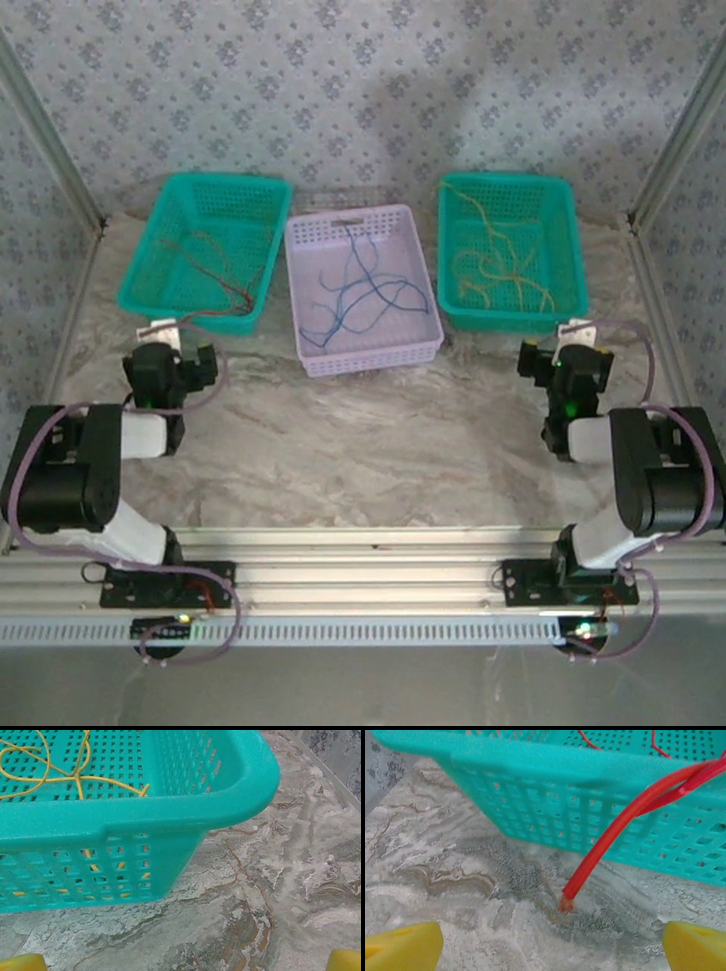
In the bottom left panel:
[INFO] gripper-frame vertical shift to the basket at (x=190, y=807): Up 0.049 m
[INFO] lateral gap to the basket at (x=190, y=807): Right 0.001 m
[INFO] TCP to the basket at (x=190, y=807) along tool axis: 0.015 m
